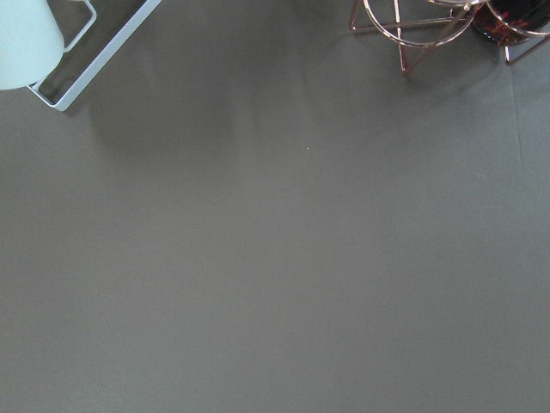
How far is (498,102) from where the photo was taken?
349 mm

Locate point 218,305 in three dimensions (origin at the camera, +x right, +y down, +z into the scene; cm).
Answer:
(-5.0, 8.4, 35.2)

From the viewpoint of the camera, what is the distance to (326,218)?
351 mm

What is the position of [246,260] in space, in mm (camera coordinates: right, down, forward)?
(-26, 45, 352)

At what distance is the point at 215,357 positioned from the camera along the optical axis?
0.351 metres

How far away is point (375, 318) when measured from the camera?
0.348 metres

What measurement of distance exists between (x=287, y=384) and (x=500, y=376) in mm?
184

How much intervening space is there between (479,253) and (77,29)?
15.92 inches

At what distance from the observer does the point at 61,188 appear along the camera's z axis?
0.358 m

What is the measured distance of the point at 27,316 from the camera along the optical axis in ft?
1.168

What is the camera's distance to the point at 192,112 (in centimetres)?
35.6

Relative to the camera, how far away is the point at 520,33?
12.12 inches

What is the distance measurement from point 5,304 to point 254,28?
1.090 ft

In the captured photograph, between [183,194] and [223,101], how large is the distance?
9.0 cm

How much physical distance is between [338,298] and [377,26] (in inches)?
9.29

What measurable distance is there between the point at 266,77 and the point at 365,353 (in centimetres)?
25.7

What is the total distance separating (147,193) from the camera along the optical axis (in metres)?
0.355

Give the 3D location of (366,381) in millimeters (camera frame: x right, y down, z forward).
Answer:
(79, 150, 347)
